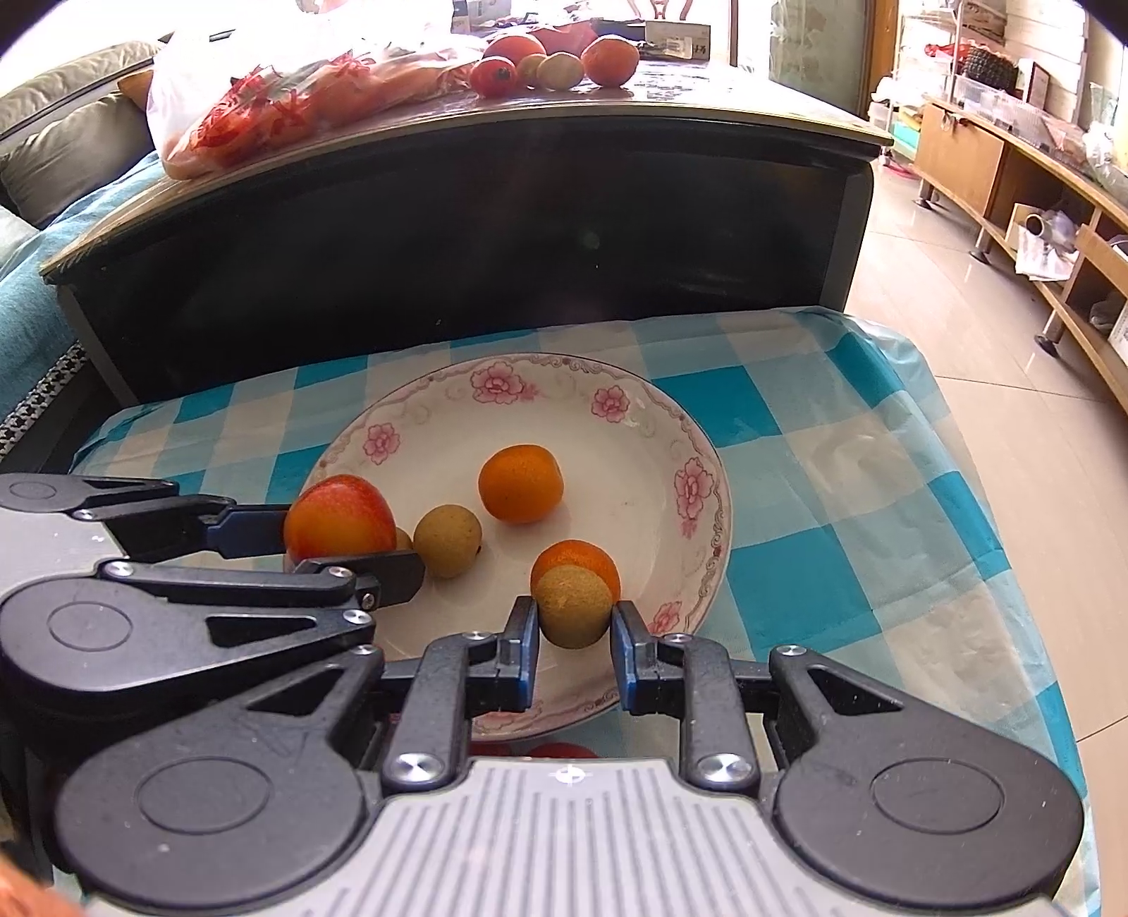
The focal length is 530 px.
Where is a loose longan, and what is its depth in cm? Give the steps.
Pixel: (447, 541)
Endpoints: (432, 509), (467, 571)
Size in the image = √((467 − 432)² + (571 − 509)²) = 71 px
Actual size ≈ 2.7 cm
Distance = focal length × actual size / size in the image = 530 × 2.7 / 71 = 20.2 cm
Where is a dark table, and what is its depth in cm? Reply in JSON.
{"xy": [493, 211], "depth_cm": 25.0}
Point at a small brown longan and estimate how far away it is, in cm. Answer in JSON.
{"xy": [573, 604], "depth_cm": 13.2}
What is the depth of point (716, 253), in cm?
27.2
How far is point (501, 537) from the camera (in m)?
0.215
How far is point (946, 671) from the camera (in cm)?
15.6
